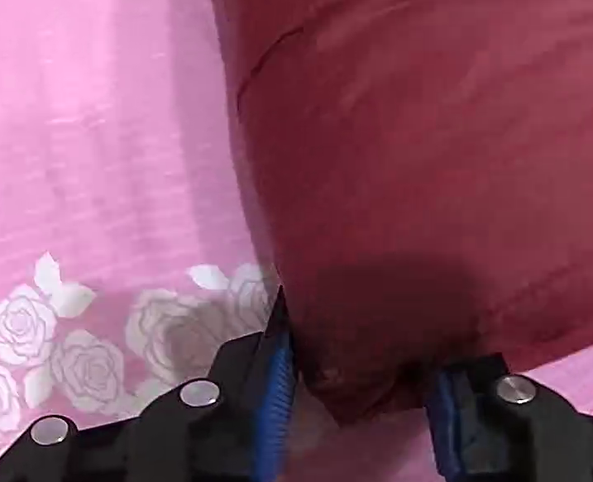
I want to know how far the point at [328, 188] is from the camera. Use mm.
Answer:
102
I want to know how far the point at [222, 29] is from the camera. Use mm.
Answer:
173
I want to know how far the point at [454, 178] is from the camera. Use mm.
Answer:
91
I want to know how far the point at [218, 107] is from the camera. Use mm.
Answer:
158
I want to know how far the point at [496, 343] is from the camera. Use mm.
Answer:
93
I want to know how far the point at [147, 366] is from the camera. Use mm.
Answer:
122
